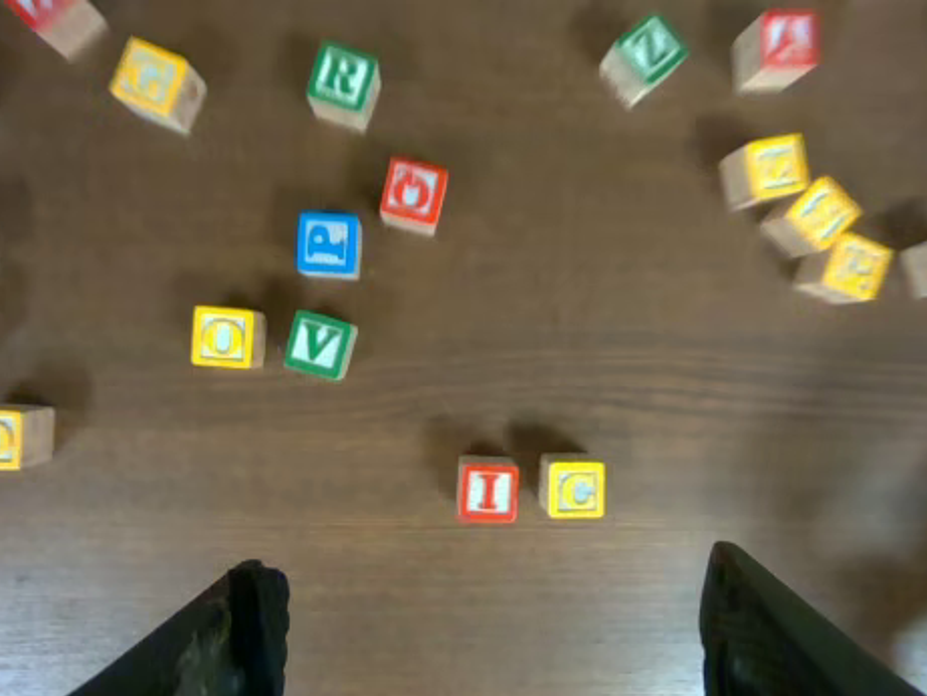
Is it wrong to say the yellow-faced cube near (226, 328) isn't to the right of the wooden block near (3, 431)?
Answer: yes
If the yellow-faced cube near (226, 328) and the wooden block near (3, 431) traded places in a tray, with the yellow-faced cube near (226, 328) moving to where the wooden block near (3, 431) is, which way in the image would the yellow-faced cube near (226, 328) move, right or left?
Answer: left
